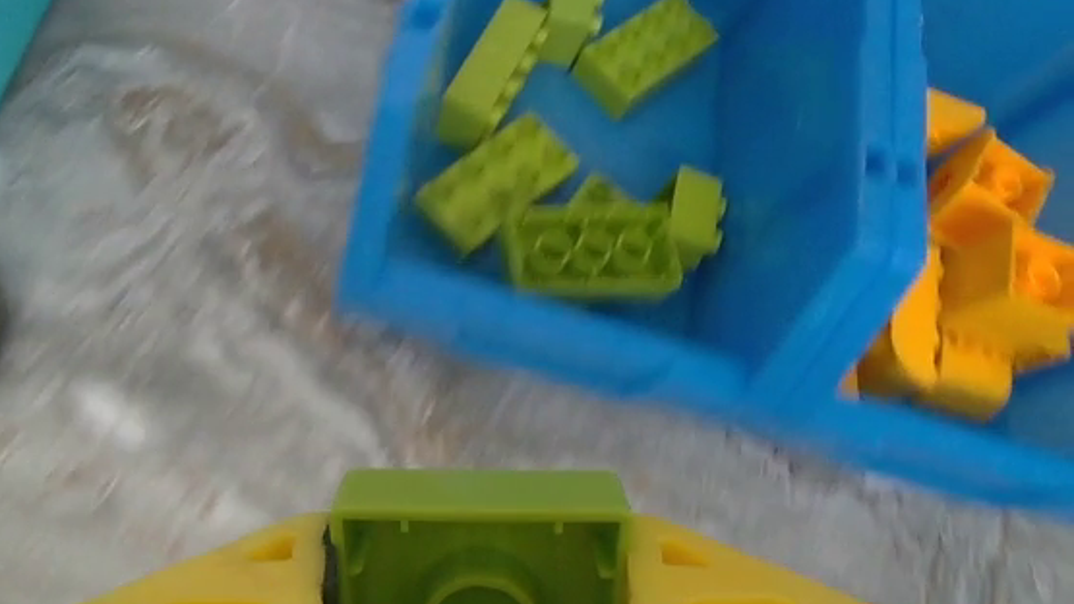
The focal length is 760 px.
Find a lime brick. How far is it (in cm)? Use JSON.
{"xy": [513, 169], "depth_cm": 30.8}
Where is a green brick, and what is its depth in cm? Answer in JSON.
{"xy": [633, 59], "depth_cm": 34.3}
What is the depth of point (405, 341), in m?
0.299
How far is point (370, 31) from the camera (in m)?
0.352
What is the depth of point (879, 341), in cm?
30.3
